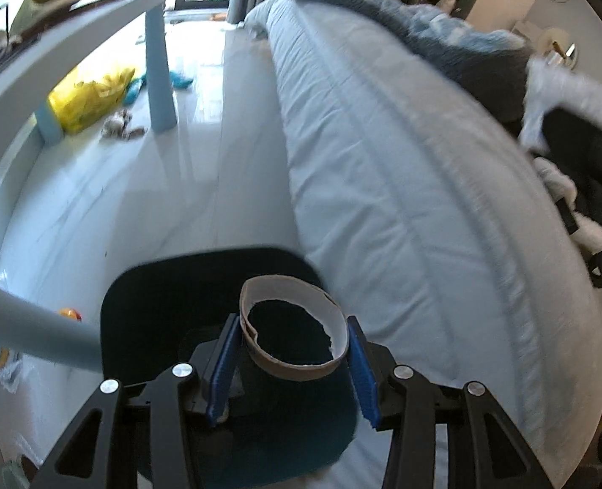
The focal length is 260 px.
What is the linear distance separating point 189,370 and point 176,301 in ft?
0.79

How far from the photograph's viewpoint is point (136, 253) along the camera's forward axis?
0.48m

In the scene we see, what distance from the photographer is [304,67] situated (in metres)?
0.36

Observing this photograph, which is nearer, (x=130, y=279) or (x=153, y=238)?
(x=130, y=279)

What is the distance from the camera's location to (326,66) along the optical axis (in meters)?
0.30

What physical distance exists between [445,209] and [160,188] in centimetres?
61.3

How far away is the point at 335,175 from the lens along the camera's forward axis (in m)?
0.26

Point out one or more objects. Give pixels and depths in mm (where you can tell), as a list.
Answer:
- dark bin (158, 288): 237 mm
- cardboard tape ring (294, 330)

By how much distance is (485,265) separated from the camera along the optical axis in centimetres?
12.6

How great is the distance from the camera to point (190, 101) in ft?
2.42

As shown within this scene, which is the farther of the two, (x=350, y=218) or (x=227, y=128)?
(x=227, y=128)

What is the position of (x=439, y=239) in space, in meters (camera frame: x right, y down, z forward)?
(0.091, -0.004, 0.154)

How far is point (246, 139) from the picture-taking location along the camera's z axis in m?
0.70

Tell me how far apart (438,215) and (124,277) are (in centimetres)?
26.3

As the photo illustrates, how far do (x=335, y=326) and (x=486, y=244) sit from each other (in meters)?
0.10

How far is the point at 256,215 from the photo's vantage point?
0.59 m

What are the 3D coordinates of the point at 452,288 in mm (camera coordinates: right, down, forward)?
(95, 26, 141)

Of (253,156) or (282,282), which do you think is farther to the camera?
(253,156)
